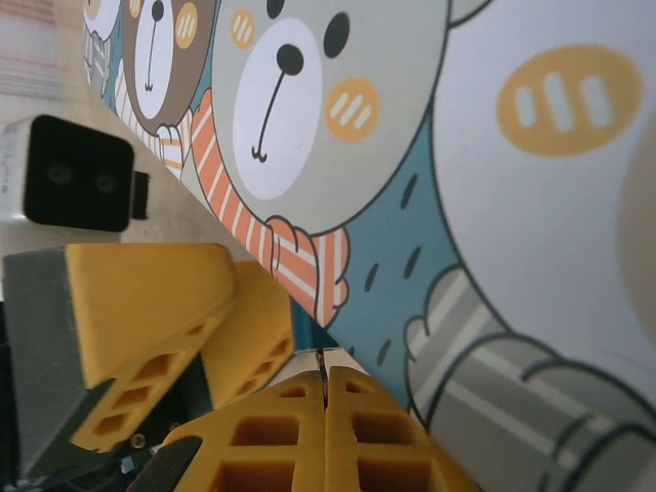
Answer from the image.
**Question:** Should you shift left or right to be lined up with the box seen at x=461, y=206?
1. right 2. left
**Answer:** 1

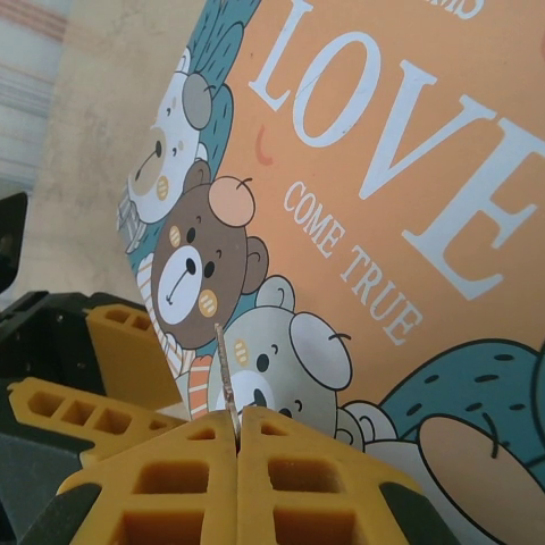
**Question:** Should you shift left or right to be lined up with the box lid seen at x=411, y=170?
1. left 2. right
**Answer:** 2

